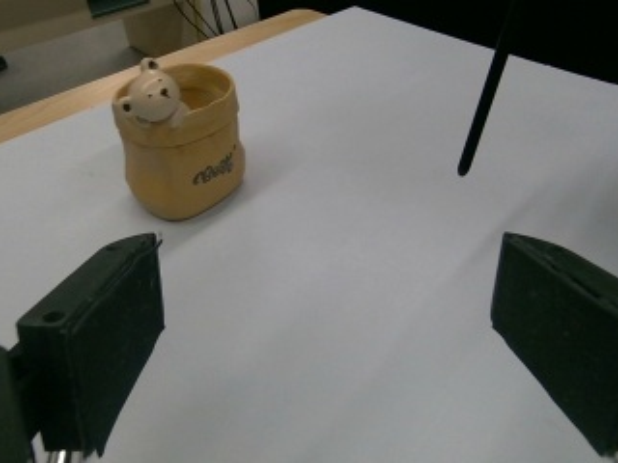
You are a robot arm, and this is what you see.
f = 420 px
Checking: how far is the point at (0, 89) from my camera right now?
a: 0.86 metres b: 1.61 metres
b
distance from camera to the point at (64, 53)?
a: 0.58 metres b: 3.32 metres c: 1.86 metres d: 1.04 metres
c
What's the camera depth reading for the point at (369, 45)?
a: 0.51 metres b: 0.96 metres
a
